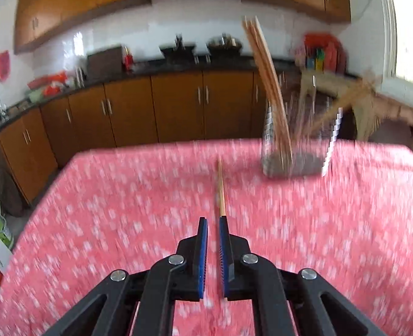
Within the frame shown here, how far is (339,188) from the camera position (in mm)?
286

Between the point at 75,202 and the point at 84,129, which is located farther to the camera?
the point at 84,129

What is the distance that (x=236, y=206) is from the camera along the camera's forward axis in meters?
0.264

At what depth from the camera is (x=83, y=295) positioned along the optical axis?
0.141m

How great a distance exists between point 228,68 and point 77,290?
4.573 ft

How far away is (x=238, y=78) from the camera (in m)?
1.252

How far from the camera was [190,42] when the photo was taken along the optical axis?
60.04 inches

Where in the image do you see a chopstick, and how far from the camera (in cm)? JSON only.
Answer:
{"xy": [221, 190], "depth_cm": 29.2}

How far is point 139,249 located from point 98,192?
151 mm

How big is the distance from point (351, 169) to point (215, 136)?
122.8cm

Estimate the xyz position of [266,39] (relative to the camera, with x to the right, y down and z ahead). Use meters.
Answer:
(0.591, -1.316, 1.533)

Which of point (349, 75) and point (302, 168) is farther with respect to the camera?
point (349, 75)

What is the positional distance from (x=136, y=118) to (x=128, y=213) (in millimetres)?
1259

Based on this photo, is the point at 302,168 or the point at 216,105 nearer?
the point at 302,168

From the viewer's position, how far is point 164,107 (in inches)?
52.43

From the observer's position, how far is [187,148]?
0.416 m

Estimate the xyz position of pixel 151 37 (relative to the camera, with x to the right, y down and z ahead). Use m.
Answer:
(-0.544, -1.267, 1.454)

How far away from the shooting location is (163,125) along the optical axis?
1.410 metres
